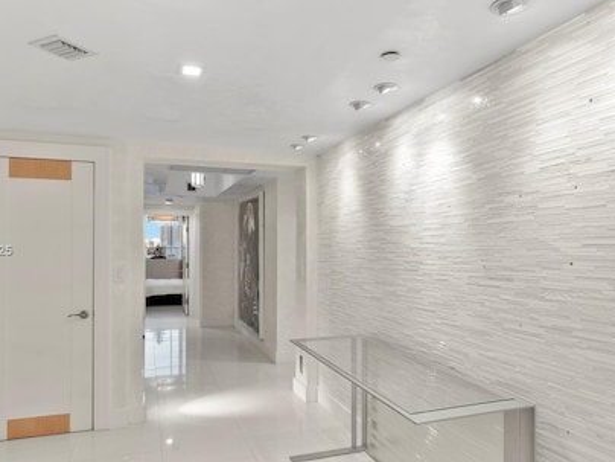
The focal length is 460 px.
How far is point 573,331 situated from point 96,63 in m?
2.52

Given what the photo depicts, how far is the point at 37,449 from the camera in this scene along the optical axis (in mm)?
3525

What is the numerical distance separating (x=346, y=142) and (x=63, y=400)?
330 cm

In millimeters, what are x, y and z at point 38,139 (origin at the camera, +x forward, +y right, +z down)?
(3848, -2239, -755)

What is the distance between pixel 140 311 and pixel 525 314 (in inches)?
128

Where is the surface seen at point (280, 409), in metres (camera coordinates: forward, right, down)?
(4.43, -0.26, 1.75)

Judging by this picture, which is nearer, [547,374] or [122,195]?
[547,374]

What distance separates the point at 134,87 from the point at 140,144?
154 cm

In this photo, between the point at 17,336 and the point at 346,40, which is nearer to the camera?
the point at 346,40

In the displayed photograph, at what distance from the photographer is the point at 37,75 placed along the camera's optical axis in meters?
2.51

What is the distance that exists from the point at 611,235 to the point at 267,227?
5.44 meters

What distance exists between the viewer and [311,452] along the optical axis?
3478 millimetres

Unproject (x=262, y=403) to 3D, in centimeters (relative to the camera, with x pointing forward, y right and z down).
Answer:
(461, -46, 176)

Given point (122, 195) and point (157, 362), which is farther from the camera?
point (157, 362)

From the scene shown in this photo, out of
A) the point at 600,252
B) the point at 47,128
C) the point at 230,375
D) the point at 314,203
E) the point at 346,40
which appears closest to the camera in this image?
the point at 600,252

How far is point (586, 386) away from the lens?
181 cm

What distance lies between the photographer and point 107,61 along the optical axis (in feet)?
7.60

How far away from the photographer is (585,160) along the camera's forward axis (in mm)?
1855

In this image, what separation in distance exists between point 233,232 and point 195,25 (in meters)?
7.55

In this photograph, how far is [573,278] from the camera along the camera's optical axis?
6.18 ft

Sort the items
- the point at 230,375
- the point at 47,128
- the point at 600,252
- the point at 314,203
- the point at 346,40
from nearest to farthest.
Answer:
1. the point at 600,252
2. the point at 346,40
3. the point at 47,128
4. the point at 314,203
5. the point at 230,375

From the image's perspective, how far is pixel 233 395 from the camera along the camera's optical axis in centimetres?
487

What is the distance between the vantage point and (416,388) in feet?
7.80
